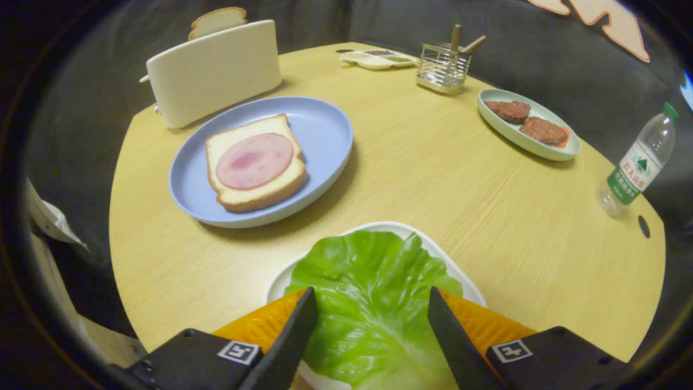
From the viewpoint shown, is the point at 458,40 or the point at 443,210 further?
the point at 458,40

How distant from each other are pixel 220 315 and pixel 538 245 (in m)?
0.306

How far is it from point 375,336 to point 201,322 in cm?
14.9

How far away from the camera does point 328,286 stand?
14.5 cm

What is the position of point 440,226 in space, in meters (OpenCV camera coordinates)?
(0.085, 0.033, 0.201)

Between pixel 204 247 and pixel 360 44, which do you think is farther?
pixel 360 44

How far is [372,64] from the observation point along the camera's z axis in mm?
450

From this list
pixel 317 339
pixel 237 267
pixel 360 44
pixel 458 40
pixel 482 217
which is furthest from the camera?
pixel 360 44

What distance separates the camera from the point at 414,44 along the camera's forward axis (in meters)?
0.641

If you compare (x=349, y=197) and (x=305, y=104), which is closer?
(x=349, y=197)

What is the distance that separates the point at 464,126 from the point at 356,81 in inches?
9.15

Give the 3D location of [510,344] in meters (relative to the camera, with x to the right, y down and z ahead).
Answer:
(0.060, 0.066, 0.056)

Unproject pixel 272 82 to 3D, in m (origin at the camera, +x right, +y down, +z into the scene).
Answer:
(-0.140, -0.229, 0.368)

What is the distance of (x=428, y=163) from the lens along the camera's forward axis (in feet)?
0.843

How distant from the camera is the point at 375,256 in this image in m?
0.151

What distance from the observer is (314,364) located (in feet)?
0.356

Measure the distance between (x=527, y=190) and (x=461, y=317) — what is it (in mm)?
221

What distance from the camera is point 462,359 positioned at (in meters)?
0.068

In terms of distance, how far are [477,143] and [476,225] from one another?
0.154 meters

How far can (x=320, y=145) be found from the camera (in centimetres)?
26.2

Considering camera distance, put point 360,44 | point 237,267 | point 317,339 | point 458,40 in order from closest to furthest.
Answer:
point 317,339, point 237,267, point 458,40, point 360,44

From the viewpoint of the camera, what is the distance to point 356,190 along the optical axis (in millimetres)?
233

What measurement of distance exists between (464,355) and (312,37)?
1.078 metres
